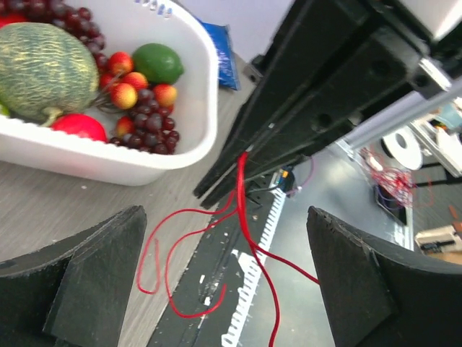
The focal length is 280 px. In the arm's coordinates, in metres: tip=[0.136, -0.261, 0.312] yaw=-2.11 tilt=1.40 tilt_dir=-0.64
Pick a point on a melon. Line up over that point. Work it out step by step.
Melon: pixel (48, 70)
Going straight down, the gripper lands at: (112, 282)
Gap right in the picture: about -0.131 m
Gap up in the picture: about 0.201 m
Picture right, in the arm's axes = (cos(yaw), sin(yaw)) = (cos(-2.11), sin(-2.11)) = (-0.513, -0.858)
Picture up, in the arm's axes = (-sin(yaw), cos(yaw)) = (0.858, -0.513)
Move = gap right * picture right + gap up * picture up = -0.131 * (-0.513, -0.858) + 0.201 * (0.858, -0.513) = (0.240, 0.009) m
Goal = tip + move = (0.136, -0.261) + (0.240, 0.009) = (0.376, -0.252) m
Length of the move = sqrt(0.240^2 + 0.009^2) = 0.240 m
Lined up before moving (within 0.02 m)? 0.240 >= 0.02, so no
